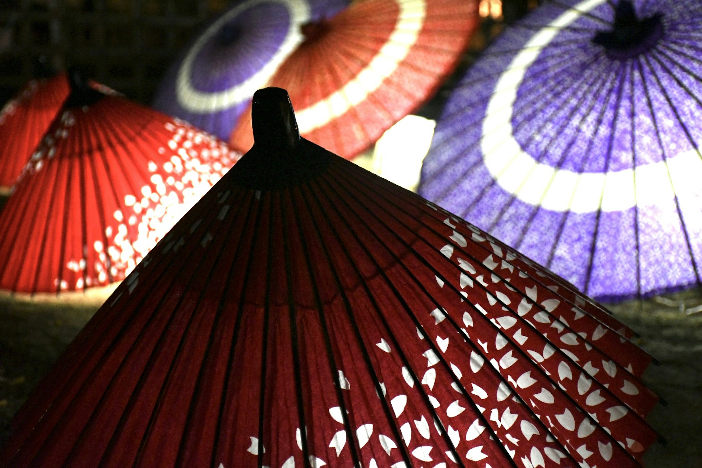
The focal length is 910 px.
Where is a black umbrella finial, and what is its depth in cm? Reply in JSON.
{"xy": [278, 147], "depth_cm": 89.3}
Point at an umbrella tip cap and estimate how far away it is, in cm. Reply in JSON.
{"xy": [274, 119], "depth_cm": 87.8}
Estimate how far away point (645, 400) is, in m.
0.95
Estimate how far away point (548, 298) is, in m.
0.97
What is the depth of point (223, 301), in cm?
86.5
